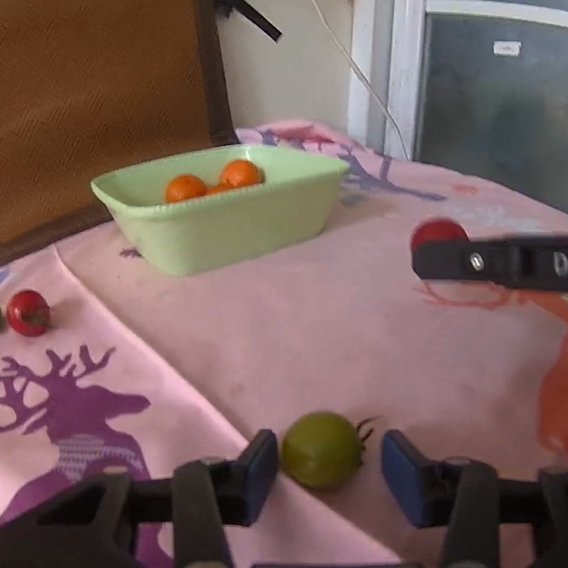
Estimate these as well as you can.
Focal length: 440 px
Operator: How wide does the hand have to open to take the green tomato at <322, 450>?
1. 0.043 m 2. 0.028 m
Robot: 2
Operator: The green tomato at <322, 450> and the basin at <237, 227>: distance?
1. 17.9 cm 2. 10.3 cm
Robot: 1
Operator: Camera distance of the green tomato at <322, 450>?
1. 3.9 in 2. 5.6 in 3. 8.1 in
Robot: 2
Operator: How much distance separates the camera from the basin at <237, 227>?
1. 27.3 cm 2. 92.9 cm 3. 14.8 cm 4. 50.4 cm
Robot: 1
